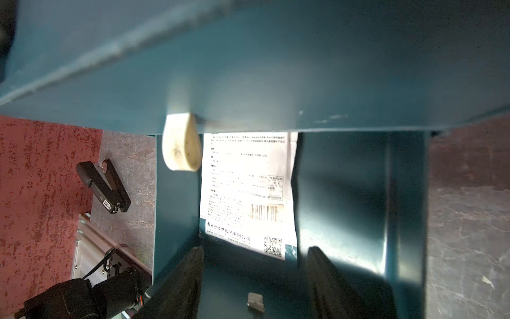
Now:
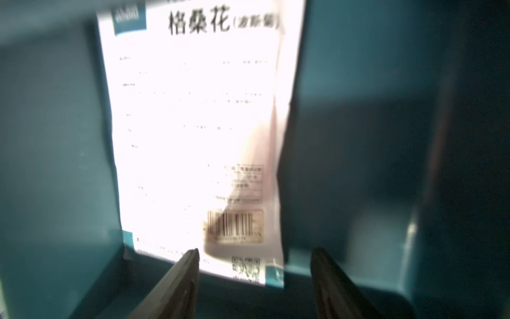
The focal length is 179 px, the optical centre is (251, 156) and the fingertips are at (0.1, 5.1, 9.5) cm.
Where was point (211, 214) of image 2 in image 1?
[252, 205]
